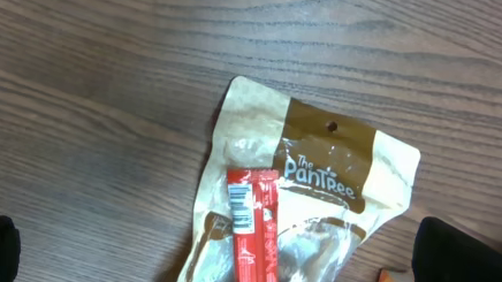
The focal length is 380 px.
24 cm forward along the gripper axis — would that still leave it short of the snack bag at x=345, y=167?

No.

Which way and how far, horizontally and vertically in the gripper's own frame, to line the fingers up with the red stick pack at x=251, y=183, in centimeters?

Right: 2.7 cm, down: 8.0 cm.

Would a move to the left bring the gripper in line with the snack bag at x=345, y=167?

No.

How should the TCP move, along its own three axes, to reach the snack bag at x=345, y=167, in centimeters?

Right: 9.3 cm, down: 7.8 cm, forward: 14.2 cm.

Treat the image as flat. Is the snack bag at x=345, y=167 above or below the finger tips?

Above.

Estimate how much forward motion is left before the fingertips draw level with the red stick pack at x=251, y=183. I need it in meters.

0.126 m.

